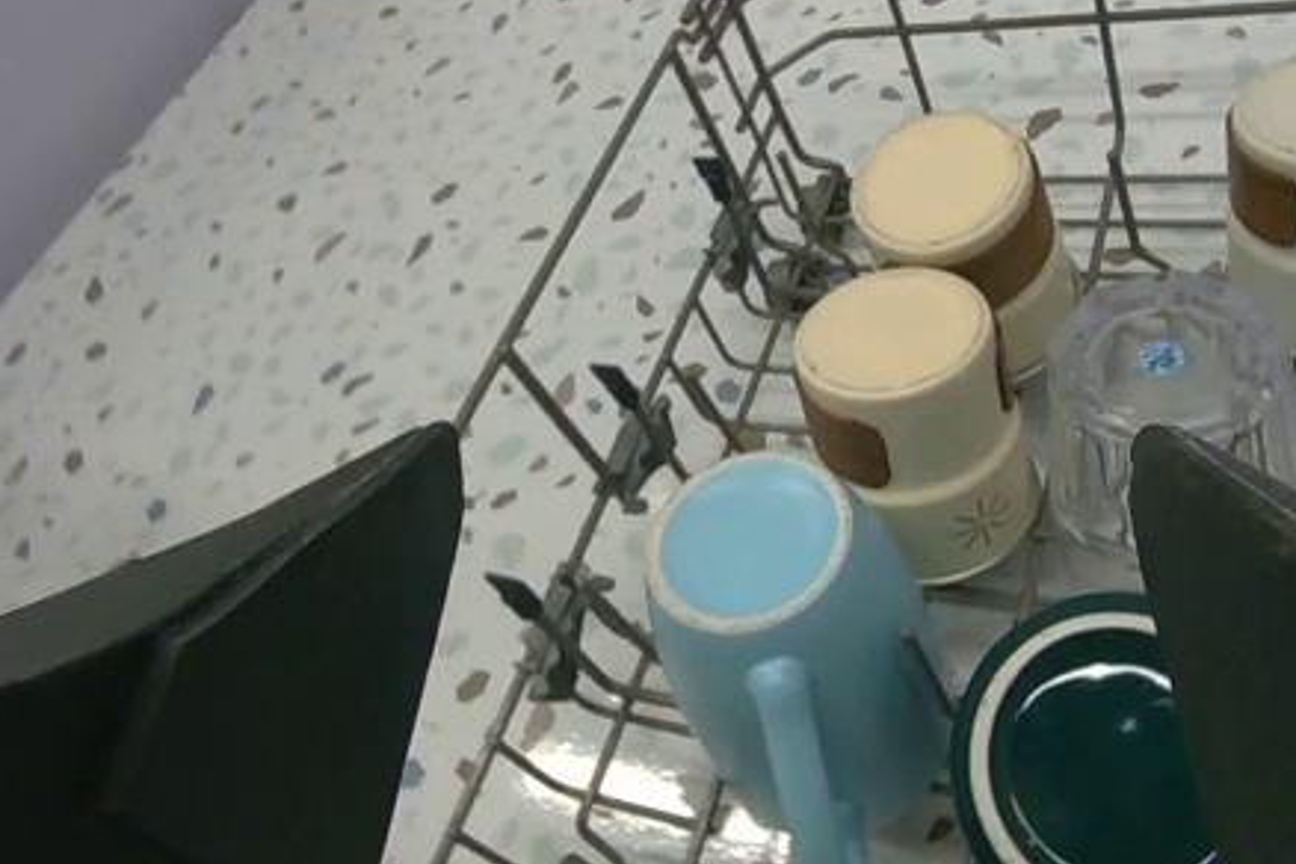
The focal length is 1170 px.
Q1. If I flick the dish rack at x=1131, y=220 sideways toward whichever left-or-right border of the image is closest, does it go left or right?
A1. right

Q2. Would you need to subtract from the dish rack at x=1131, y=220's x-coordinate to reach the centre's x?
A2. yes

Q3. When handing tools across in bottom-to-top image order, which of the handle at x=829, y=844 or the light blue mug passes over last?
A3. the light blue mug

